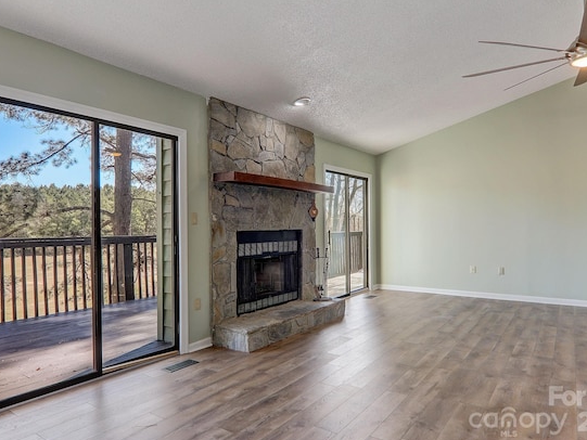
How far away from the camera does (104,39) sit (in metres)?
2.86

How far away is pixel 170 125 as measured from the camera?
3.71 metres

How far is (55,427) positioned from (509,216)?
620cm

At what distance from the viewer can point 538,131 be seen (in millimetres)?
5758

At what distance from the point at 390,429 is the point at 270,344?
1888 mm

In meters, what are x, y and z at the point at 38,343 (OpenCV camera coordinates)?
(-2.03, 0.98, 3.20)

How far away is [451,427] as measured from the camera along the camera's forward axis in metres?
2.28

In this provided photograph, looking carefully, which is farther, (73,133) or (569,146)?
(569,146)

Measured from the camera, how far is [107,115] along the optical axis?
3234mm

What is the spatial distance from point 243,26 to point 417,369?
10.1 ft

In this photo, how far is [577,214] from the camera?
5487mm

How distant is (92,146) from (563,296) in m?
6.39

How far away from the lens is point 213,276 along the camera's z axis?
13.4 feet

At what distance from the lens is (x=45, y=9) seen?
248 cm

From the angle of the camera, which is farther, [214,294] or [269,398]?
[214,294]

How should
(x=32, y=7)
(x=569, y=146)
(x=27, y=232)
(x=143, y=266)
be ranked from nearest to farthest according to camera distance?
(x=32, y=7), (x=27, y=232), (x=143, y=266), (x=569, y=146)

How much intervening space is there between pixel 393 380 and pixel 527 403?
3.02 feet

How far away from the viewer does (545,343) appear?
3.84m

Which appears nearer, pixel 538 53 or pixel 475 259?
pixel 538 53

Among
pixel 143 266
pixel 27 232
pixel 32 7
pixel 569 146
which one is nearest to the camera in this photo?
pixel 32 7

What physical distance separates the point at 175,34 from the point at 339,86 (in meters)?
1.90

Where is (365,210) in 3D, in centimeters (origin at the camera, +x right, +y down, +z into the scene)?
(133, -17, 705)

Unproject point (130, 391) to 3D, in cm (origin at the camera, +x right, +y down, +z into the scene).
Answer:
(-120, 128, 294)
